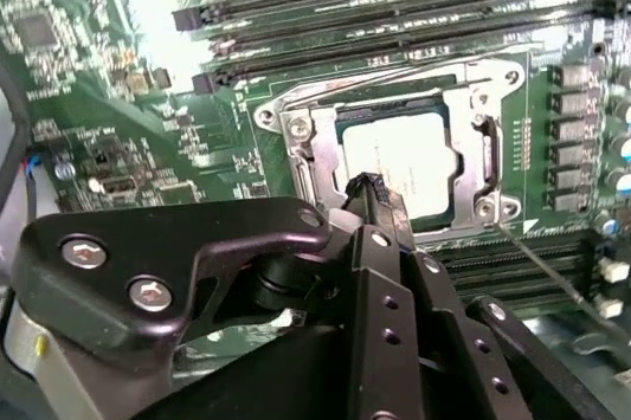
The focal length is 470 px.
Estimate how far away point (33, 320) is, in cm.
7.2
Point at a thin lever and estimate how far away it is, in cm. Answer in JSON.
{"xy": [539, 262], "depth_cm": 21.4}
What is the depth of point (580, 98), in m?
0.175
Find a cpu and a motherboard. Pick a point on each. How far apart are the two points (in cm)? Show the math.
Cpu: at (404, 159), depth ≈ 18.4 cm
Motherboard: at (107, 123), depth ≈ 18.6 cm
Gap across the image ≈ 11.9 cm
Depth gap = 18.6 - 18.4 = 0.2 cm
Distance = √(gap across the image² + depth gap²) = √(11.9² + 0.2²) = 11.9 cm
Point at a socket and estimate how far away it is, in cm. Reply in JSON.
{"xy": [487, 146], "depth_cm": 18.3}
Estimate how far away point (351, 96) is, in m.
0.178
